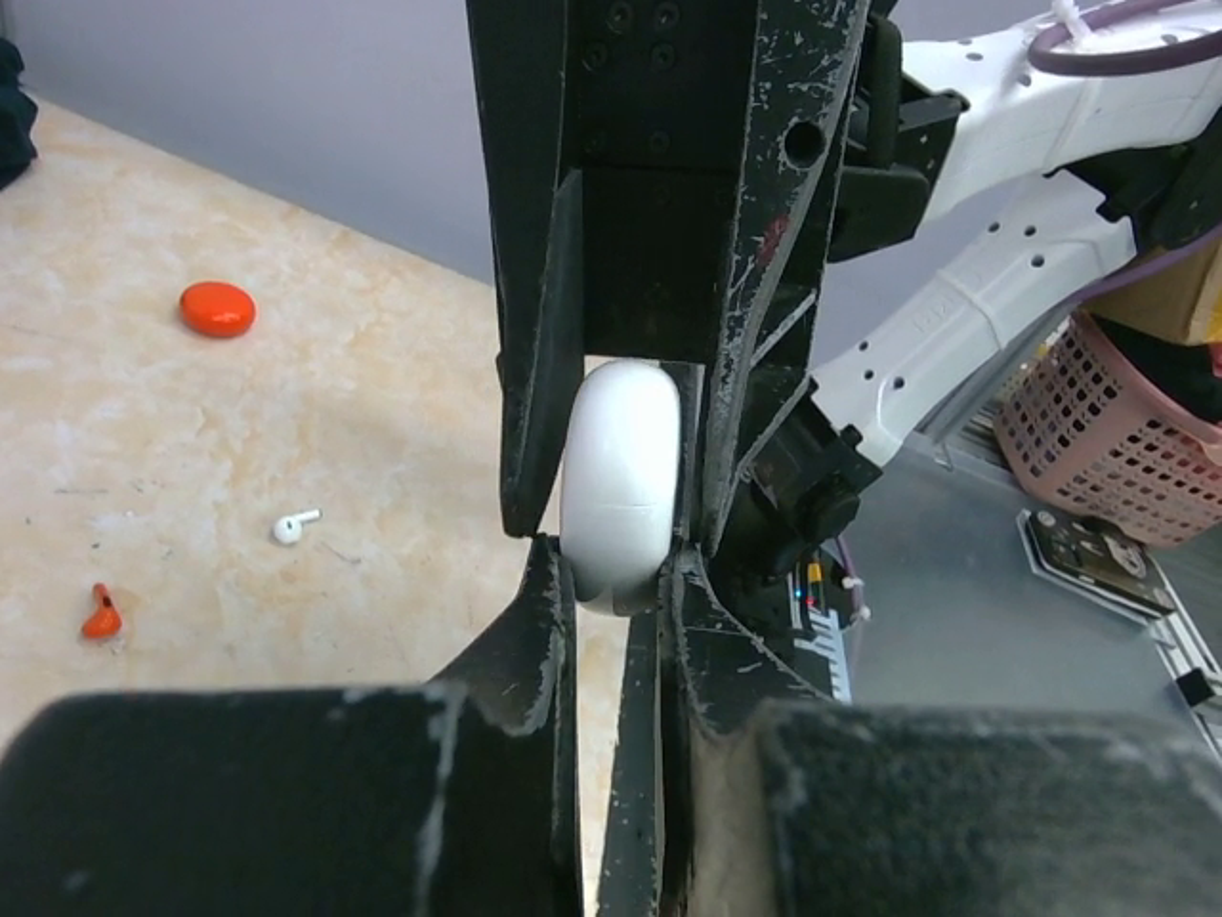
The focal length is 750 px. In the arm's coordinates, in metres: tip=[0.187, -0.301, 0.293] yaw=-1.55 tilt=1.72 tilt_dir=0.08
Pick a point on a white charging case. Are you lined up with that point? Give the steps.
White charging case: pixel (621, 478)
Where the gripper would land if lowered straight down: (625, 555)
Gap right in the picture ≈ -0.010 m
Gap up in the picture ≈ -0.010 m (as if seen from straight overhead; perspective puts the point's pixel above the landing spot)
Picture right, in the arm's axes = (cos(yaw), sin(yaw)) = (cos(-1.55), sin(-1.55)) = (0.021, -1.000)
Picture up, in the arm's axes = (-sin(yaw), cos(yaw)) = (1.000, 0.021)
Move = gap right × picture right + gap up × picture up = -0.010 × (0.021, -1.000) + (-0.010) × (1.000, 0.021) = (-0.010, 0.010) m
New position = tip + move = (0.187, -0.301) + (-0.010, 0.010) = (0.177, -0.291) m
Length of the move = √((-0.010)² + 0.010²) = 0.014 m
Lined up (within 0.02 m)? 0.014 < 0.02, so yes
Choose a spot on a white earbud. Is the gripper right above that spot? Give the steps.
White earbud: pixel (293, 526)
Where the gripper would land if lowered straight down: (625, 555)
Gap right in the picture ≈ -0.122 m
Gap up in the picture ≈ 0.203 m
Picture right, in the arm's axes = (cos(yaw), sin(yaw)) = (cos(-1.55), sin(-1.55)) = (0.021, -1.000)
Picture up, in the arm's axes = (-sin(yaw), cos(yaw)) = (1.000, 0.021)
Move = gap right × picture right + gap up × picture up = -0.122 × (0.021, -1.000) + 0.203 × (1.000, 0.021) = (0.200, 0.126) m
New position = tip + move = (0.187, -0.301) + (0.200, 0.126) = (0.387, -0.175) m
Length of the move = √(0.200² + 0.126²) = 0.236 m
Lined up (within 0.02 m)? 0.236 ≥ 0.02, so no
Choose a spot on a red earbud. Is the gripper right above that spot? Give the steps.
Red earbud: pixel (102, 614)
Where the gripper would land if lowered straight down: (625, 555)
Gap right in the picture ≈ -0.185 m
Gap up in the picture ≈ 0.119 m (as if seen from straight overhead; perspective puts the point's pixel below the landing spot)
Picture right, in the arm's axes = (cos(yaw), sin(yaw)) = (cos(-1.55), sin(-1.55)) = (0.021, -1.000)
Picture up, in the arm's axes = (-sin(yaw), cos(yaw)) = (1.000, 0.021)
Move = gap right × picture right + gap up × picture up = -0.185 × (0.021, -1.000) + 0.119 × (1.000, 0.021) = (0.115, 0.187) m
New position = tip + move = (0.187, -0.301) + (0.115, 0.187) = (0.302, -0.114) m
Length of the move = √(0.115² + 0.187²) = 0.220 m
Lined up (within 0.02 m)? 0.220 ≥ 0.02, so no
